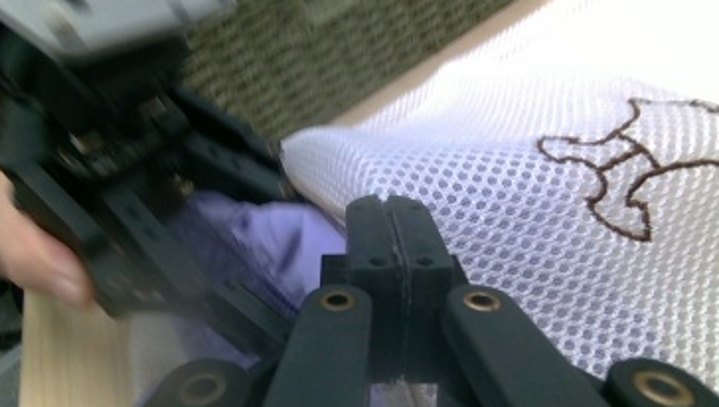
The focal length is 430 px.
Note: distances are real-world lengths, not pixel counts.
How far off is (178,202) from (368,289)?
0.120 meters

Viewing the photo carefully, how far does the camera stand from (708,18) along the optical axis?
27.2 centimetres

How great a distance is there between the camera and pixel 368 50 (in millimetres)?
326

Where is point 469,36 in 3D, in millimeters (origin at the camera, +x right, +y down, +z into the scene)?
(91, -140, 362)

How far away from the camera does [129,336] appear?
0.240 m

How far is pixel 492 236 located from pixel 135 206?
0.124m

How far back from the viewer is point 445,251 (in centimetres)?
8.5

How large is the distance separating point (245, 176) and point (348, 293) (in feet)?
0.357

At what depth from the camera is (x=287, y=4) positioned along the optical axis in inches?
11.10

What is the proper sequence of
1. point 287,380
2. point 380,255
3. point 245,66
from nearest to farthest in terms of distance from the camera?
point 287,380, point 380,255, point 245,66

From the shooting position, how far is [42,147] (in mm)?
138

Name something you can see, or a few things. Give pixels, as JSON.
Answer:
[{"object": "embroidery", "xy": [644, 176]}, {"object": "bag", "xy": [542, 157]}]

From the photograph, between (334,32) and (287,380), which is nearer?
(287,380)

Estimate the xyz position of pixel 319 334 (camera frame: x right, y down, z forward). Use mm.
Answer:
(-6, 19, 63)

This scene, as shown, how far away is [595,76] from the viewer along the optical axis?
0.861 feet

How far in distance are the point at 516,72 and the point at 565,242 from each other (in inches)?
6.74

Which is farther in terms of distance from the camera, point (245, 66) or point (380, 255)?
point (245, 66)

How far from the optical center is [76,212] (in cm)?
13.6
